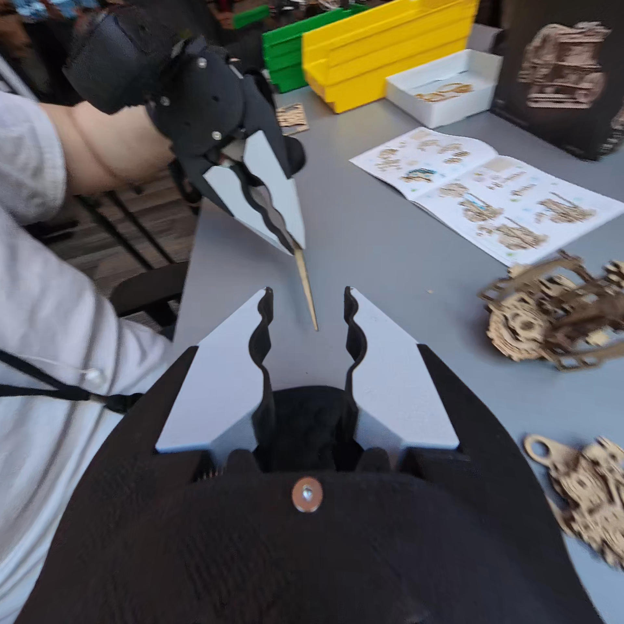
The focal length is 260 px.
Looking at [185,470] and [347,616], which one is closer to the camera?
[347,616]

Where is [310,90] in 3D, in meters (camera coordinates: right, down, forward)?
(-0.004, -0.589, 0.696)

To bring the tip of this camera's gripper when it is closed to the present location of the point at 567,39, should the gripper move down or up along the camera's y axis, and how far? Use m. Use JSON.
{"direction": "up", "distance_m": 0.285}

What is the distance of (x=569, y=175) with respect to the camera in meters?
0.301

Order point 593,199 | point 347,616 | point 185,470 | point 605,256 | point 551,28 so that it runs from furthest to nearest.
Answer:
1. point 551,28
2. point 593,199
3. point 605,256
4. point 185,470
5. point 347,616

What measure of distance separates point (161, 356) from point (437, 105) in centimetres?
53.9

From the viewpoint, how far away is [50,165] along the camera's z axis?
11.82 inches

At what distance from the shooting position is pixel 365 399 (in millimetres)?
73

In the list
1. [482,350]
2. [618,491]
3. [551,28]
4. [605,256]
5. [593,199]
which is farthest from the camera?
[551,28]

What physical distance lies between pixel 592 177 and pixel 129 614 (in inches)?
18.29

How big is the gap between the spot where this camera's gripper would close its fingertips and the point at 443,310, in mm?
150

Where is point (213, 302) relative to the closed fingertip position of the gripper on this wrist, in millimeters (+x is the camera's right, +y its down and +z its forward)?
(-115, 2, 158)

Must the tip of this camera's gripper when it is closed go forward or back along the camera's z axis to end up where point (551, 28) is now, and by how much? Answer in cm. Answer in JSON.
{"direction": "forward", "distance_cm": 14.5}

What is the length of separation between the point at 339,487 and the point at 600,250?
33.1 centimetres

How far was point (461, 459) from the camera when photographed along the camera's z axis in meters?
0.060

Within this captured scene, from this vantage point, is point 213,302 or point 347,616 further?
point 213,302

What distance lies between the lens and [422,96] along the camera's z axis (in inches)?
19.81

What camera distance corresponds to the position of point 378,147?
0.432 m

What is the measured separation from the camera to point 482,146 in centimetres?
35.6

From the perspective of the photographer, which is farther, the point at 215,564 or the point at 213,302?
the point at 213,302

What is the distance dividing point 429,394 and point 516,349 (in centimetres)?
16.6

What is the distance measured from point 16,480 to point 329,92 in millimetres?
684

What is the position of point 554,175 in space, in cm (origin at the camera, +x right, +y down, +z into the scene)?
(28.4, -15.9, 30.6)

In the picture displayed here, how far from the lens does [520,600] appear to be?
0.038 m

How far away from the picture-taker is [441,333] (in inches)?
8.95

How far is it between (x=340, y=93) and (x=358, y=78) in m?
0.039

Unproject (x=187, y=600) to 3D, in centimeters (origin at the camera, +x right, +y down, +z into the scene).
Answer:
(-1.8, 4.2, 3.9)
